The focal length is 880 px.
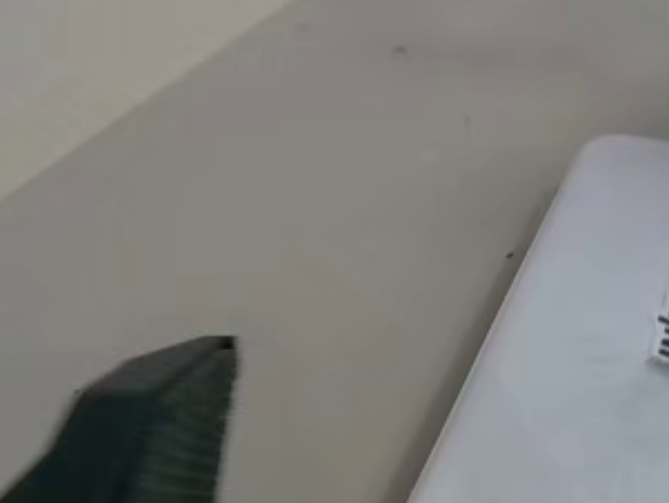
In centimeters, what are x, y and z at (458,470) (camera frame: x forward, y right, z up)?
(16.7, 2.4, -4.3)

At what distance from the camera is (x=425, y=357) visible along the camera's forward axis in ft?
0.766

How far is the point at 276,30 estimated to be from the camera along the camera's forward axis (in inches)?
17.57

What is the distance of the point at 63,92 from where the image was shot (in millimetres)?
398

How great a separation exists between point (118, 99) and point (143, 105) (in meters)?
0.014

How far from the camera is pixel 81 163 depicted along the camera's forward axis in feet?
1.122

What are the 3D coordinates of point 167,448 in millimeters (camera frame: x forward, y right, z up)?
(77, -14, -17)

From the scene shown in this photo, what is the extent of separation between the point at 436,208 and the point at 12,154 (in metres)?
0.168

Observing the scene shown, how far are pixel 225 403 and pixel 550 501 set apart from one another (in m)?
0.084

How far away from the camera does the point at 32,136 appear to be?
1.189ft

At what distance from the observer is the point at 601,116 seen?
34.8 cm

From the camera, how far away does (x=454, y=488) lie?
16.3 cm

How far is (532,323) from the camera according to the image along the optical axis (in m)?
0.211

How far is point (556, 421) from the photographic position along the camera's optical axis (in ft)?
0.587

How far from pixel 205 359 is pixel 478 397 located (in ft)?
0.347

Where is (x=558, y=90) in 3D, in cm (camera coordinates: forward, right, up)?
(37.0, 9.5, 6.8)

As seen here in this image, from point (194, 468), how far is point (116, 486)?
0.058 feet
